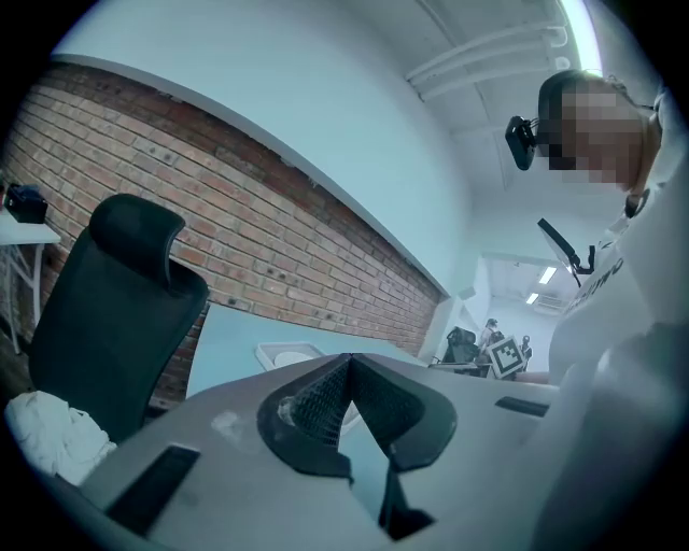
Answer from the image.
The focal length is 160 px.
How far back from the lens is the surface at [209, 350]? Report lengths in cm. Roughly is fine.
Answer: 30 centimeters
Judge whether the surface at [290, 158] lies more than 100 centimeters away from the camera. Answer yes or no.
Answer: No
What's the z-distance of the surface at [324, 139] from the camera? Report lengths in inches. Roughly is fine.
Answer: 23 inches
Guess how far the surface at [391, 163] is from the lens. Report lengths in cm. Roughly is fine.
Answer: 83 centimeters
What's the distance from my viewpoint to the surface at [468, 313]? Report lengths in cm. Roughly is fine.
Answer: 247 centimeters
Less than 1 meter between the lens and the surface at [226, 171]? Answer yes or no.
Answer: Yes
